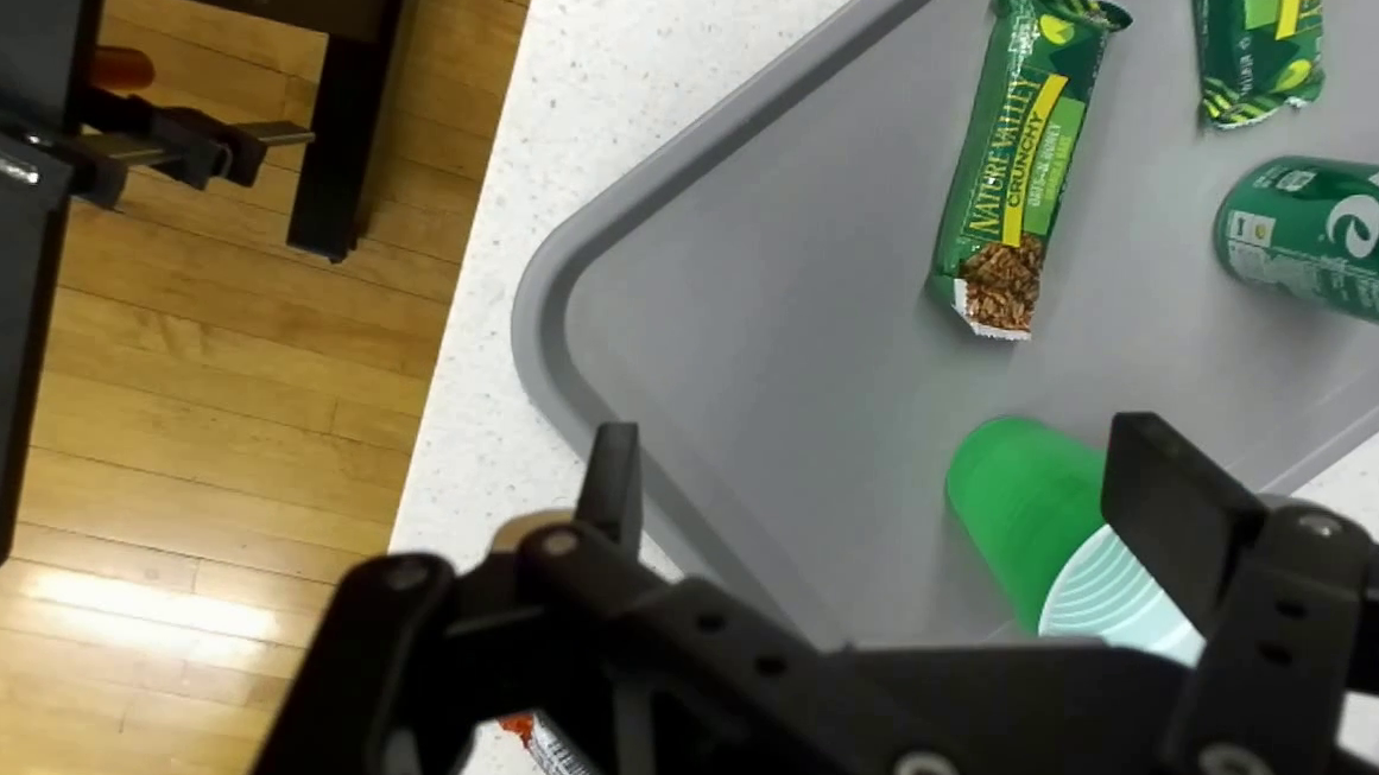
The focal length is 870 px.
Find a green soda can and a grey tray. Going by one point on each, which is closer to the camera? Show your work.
Green soda can: at (1322, 241), depth ≈ 32.0 cm
Grey tray: at (752, 294), depth ≈ 36.2 cm
Depths: 32.0 < 36.2
Answer: green soda can
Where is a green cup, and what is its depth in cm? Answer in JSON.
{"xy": [1013, 500], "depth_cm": 33.8}
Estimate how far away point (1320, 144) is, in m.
0.376
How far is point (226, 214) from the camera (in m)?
1.145
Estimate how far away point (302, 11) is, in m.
0.744
